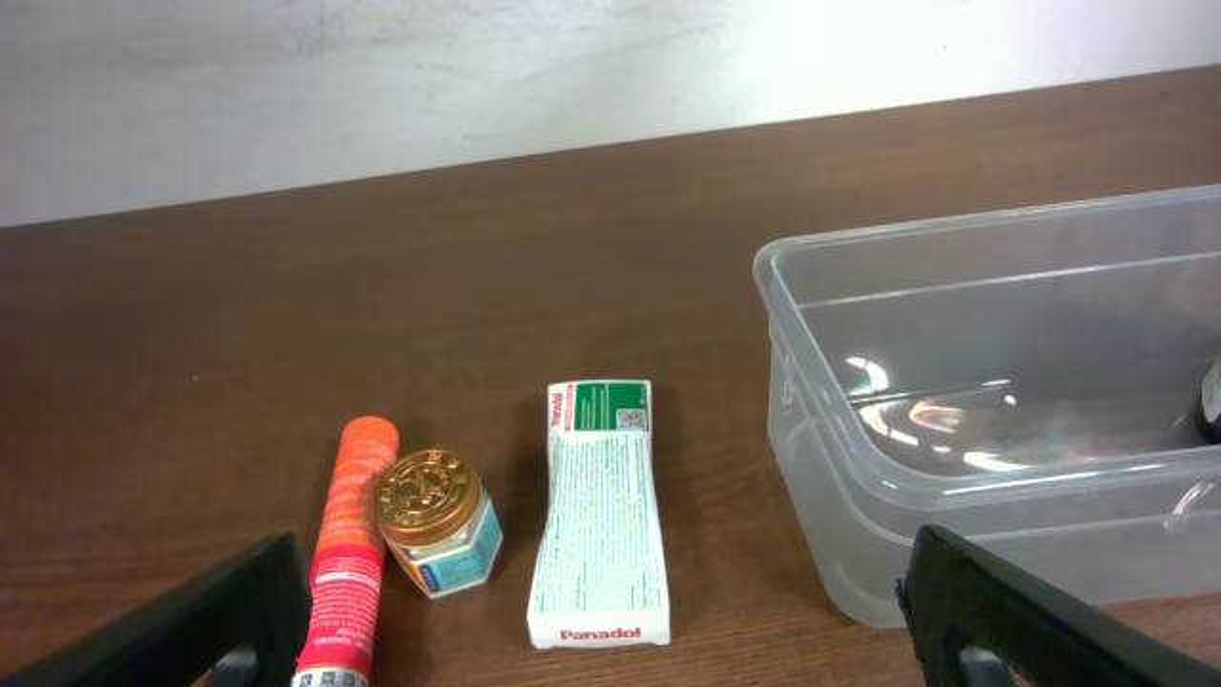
The estimate for the length of the container at x=439, y=523 is 5.9 cm.
